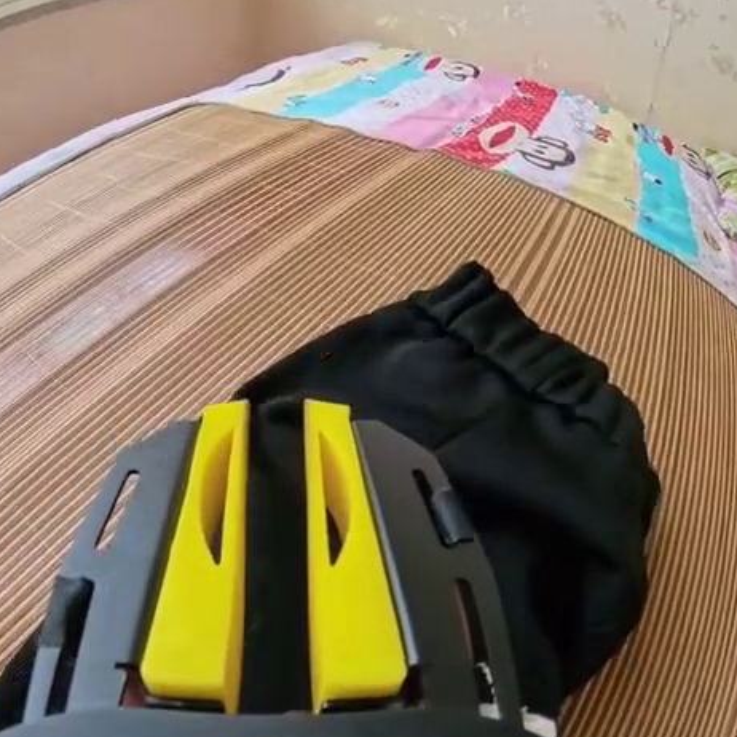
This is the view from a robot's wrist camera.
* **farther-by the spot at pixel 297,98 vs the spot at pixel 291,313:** 45.3 cm
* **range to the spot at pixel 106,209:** 51.4 cm
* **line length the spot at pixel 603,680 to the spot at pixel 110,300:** 52.0 cm
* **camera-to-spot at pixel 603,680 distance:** 22.5 cm
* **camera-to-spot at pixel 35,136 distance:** 92.5 cm
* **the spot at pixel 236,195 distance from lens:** 54.8 cm
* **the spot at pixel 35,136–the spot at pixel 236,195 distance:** 92.2 cm
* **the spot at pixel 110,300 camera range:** 39.5 cm
